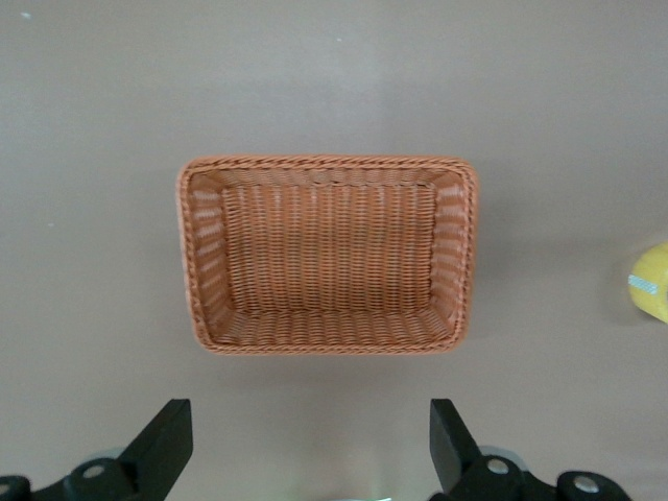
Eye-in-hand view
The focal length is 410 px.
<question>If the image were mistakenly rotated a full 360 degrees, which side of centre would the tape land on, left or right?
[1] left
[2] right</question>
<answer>[2] right</answer>
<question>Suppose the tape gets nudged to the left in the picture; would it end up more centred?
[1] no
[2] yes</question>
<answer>[2] yes</answer>
